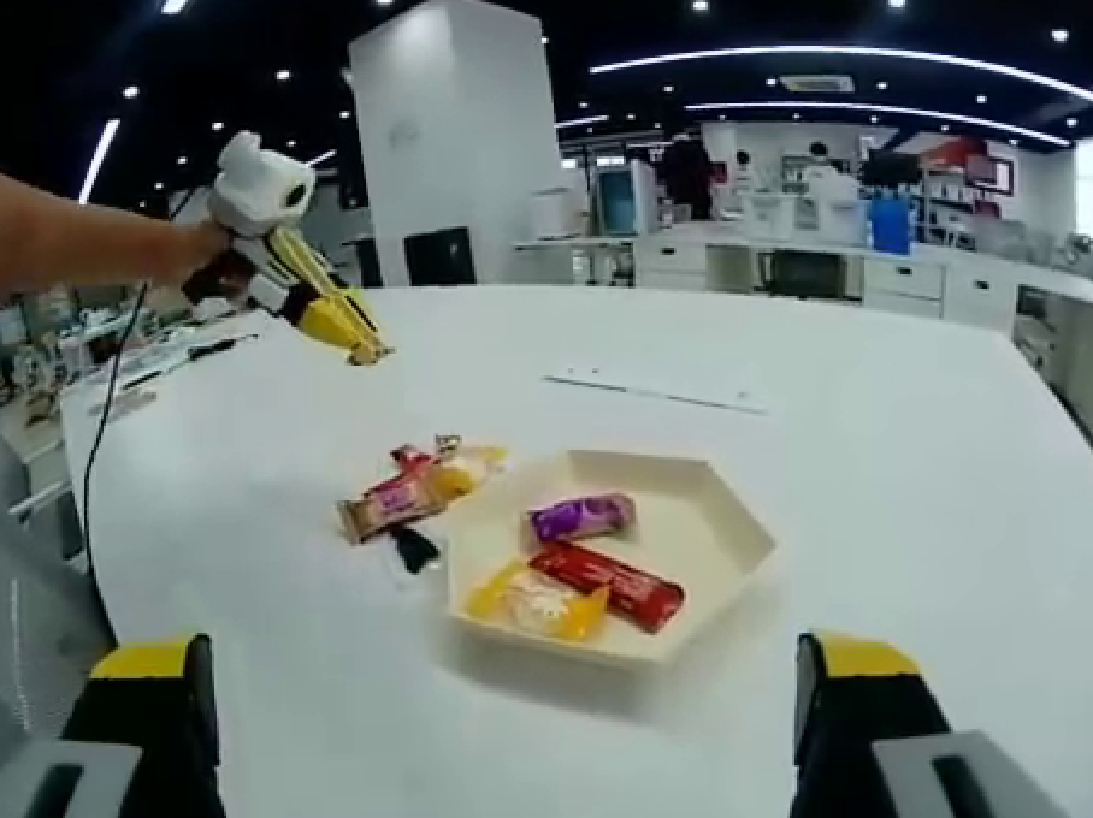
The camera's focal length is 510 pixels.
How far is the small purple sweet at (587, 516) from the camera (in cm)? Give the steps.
Real span ≈ 7.5 cm
Opposite edges: (529, 526), (634, 509)
Apparent span = √((634 − 529)² + (526 − 509)²) = 106 px
Depth = focal length × real span ÷ apparent span = 510 × 7.5 ÷ 106 = 36.1 cm
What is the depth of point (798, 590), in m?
0.270
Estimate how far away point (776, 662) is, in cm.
22.5
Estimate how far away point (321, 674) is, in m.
0.261
